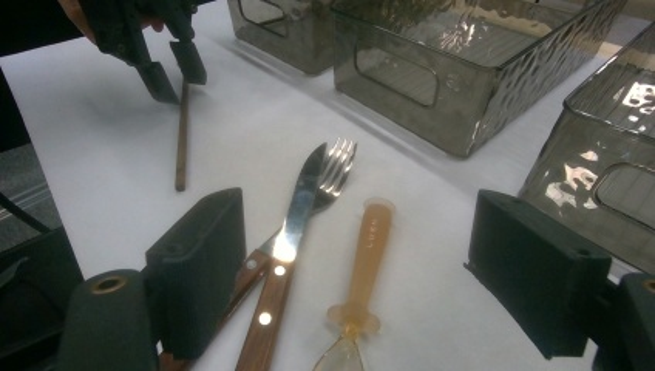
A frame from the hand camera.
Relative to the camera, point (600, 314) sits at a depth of 0.065 m.
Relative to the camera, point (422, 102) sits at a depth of 0.255 m.
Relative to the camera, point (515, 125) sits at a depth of 0.284 m.
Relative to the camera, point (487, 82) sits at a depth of 0.208 m.
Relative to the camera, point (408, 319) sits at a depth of 0.179 m.
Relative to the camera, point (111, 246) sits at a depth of 0.217 m.
